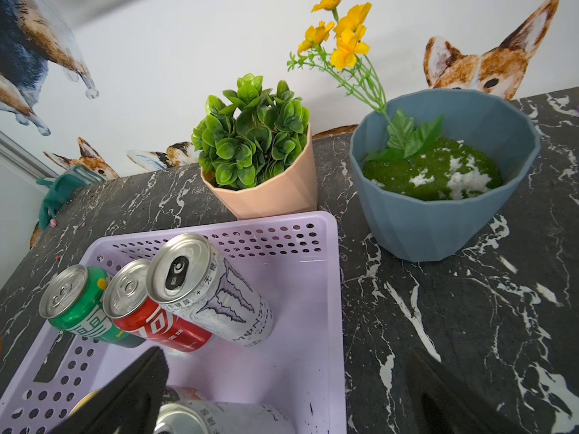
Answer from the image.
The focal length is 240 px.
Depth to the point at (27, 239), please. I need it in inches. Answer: ~23 inches
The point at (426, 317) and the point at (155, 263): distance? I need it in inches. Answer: ~10 inches
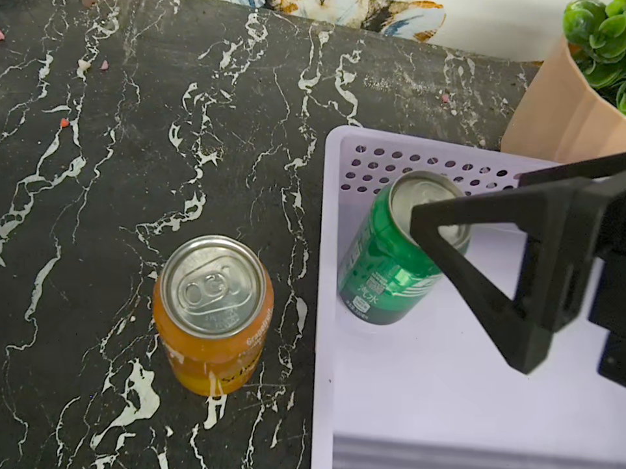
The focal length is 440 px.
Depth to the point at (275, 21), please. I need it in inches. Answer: ~20 inches
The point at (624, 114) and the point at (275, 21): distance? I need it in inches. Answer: ~14 inches
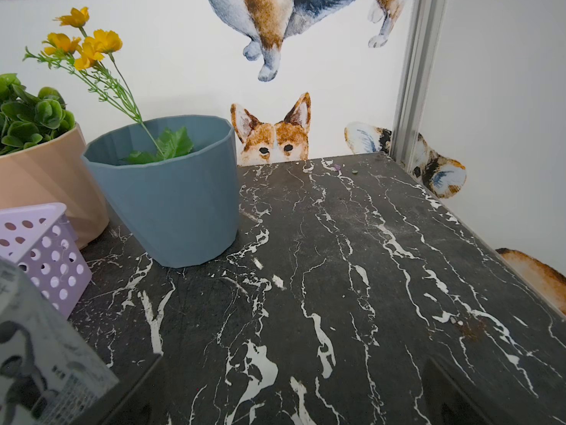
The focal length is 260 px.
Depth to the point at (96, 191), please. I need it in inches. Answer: ~13 inches
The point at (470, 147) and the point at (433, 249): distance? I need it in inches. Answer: ~7 inches
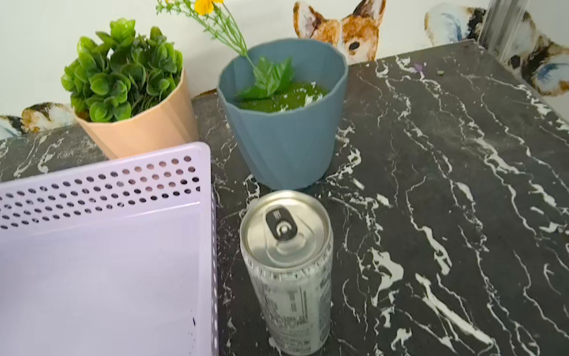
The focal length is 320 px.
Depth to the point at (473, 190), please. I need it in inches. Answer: ~15 inches
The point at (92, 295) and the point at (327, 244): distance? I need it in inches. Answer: ~12 inches
